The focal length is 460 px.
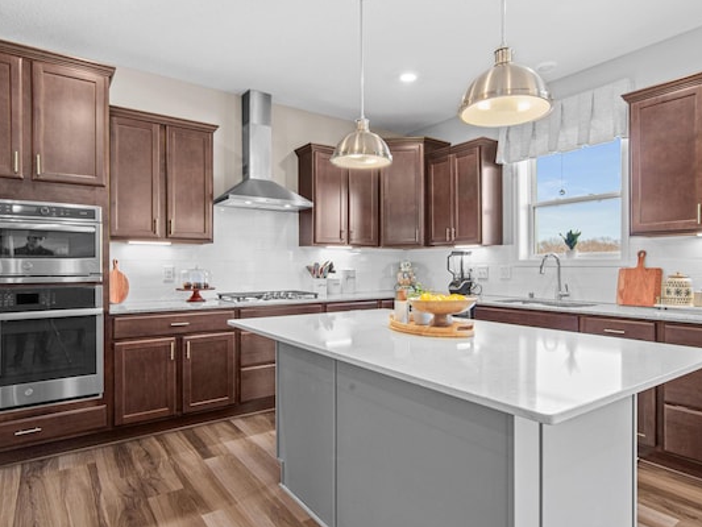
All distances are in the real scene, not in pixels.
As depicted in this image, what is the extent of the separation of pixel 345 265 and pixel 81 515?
10.6 feet

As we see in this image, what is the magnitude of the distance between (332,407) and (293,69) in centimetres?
287

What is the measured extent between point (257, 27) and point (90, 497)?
2984 millimetres

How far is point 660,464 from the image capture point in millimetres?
2702

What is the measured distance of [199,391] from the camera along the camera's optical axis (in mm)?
3530

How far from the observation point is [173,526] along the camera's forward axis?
2.19m

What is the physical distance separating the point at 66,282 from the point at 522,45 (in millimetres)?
3530

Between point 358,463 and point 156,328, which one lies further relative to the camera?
point 156,328

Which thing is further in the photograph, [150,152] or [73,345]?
[150,152]

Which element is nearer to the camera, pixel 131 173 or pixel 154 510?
pixel 154 510

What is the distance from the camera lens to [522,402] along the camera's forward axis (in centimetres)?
105

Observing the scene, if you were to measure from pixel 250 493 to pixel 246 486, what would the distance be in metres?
0.08

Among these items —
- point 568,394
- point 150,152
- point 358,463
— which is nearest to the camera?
point 568,394

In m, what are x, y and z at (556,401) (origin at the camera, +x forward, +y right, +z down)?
(1.06, 0.48, 0.32)

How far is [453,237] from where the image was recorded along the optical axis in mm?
4506

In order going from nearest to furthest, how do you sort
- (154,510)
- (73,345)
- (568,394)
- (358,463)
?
(568,394)
(358,463)
(154,510)
(73,345)

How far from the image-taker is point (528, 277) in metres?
4.14

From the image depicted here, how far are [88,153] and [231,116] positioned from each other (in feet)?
4.89

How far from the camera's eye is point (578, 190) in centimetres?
388

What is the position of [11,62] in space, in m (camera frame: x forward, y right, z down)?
(2.92, -2.07, -1.23)

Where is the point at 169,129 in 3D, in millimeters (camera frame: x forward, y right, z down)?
(3718, -1429, -1056)

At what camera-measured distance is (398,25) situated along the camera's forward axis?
10.1ft

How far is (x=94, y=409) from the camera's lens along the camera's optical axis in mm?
3135
